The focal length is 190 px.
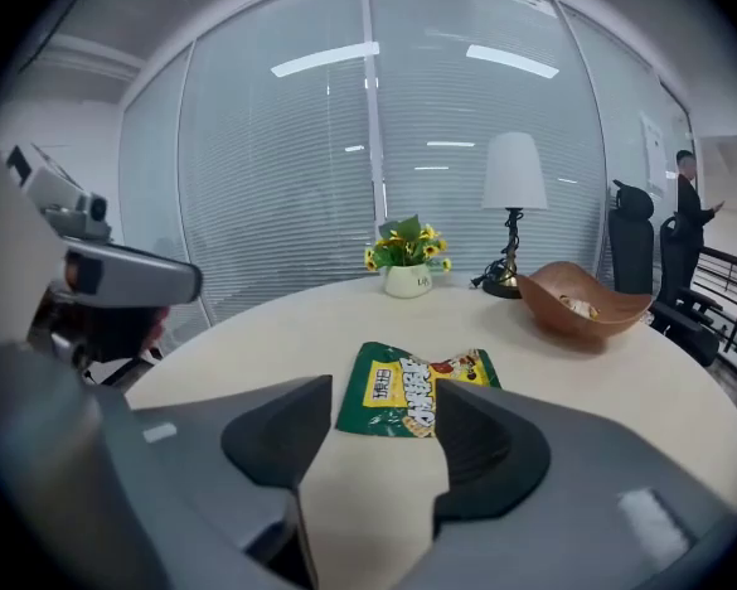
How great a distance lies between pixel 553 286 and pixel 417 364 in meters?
0.36

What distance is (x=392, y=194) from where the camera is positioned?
2.075 ft

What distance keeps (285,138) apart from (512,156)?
0.80 m

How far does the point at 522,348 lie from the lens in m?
0.23

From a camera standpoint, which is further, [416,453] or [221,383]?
[221,383]

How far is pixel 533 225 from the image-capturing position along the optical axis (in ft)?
1.90

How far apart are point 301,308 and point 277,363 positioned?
20.6 centimetres

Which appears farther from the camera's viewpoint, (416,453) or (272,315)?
(272,315)

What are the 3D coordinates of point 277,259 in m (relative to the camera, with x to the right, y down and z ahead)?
(-0.405, -0.157, 0.801)

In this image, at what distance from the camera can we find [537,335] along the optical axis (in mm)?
247

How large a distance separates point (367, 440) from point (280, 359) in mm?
186

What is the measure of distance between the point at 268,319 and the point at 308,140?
68.3 centimetres

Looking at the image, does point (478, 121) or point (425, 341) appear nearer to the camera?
point (425, 341)

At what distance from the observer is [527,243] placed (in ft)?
2.01

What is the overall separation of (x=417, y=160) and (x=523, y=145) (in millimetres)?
383

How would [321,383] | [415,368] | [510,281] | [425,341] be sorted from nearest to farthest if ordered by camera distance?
[321,383], [415,368], [425,341], [510,281]

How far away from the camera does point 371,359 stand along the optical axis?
0.23 meters

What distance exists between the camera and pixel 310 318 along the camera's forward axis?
0.40 metres

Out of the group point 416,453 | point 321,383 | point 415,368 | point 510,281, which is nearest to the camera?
point 321,383

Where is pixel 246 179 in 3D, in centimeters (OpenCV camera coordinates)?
(-55.0, -50.3, 68.8)

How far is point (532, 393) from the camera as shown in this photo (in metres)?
0.16

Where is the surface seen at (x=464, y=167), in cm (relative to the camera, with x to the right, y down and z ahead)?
(34.0, -46.0, 55.3)

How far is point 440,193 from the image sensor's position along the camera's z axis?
60.4 cm
